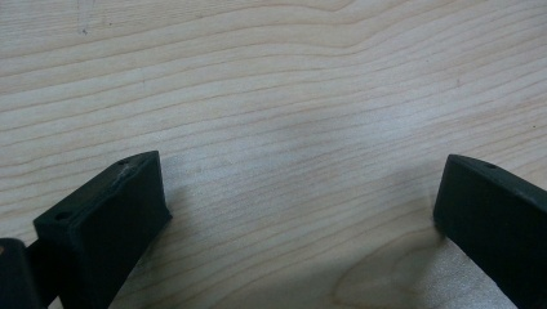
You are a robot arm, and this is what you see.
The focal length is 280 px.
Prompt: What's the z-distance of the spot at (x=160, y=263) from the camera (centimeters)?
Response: 9.0 centimeters from the camera.

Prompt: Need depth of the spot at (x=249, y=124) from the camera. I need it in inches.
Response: Maybe 4.4 inches.

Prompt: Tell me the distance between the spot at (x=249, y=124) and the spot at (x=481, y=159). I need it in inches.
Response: About 3.5 inches apart.

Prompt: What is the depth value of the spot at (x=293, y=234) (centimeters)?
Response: About 9.3 centimeters.

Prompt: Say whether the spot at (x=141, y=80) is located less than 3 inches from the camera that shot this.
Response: nope

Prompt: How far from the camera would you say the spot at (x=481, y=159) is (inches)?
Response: Roughly 4.1 inches from the viewpoint.

